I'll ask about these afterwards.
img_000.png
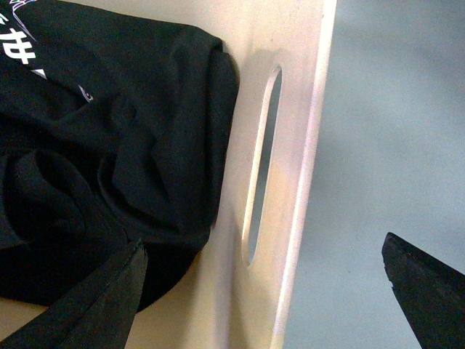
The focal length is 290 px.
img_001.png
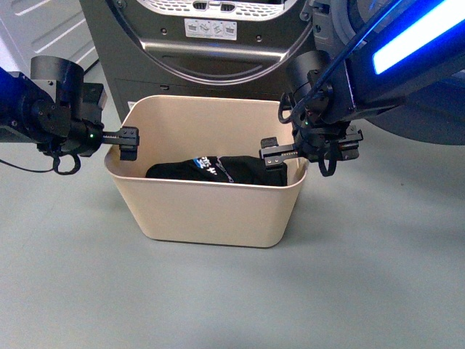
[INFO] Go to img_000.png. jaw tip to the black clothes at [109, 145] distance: 18.6 centimetres
